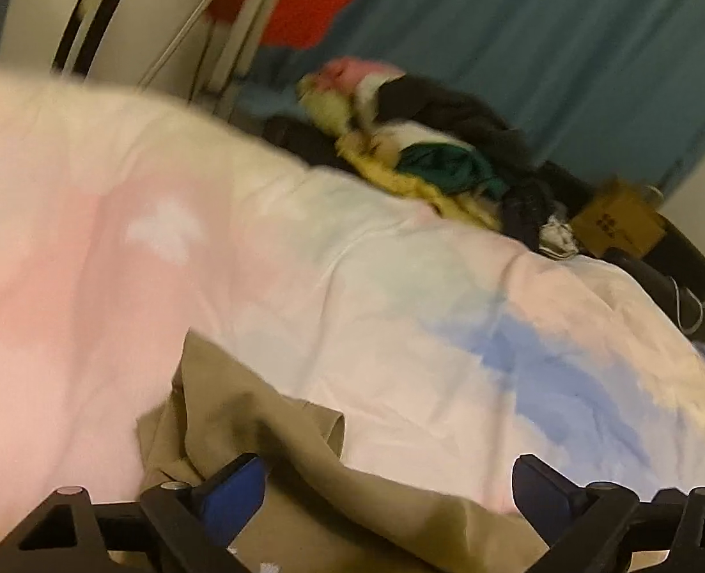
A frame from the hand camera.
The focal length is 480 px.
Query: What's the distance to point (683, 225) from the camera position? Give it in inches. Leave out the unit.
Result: 63.2
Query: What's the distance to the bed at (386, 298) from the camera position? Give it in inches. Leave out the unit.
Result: 15.0
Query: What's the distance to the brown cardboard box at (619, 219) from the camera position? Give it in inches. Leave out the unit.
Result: 57.4
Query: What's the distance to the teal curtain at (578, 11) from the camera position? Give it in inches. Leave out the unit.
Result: 49.9
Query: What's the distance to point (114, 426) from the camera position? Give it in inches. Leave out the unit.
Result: 7.3
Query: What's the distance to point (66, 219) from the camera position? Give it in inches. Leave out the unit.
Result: 11.0
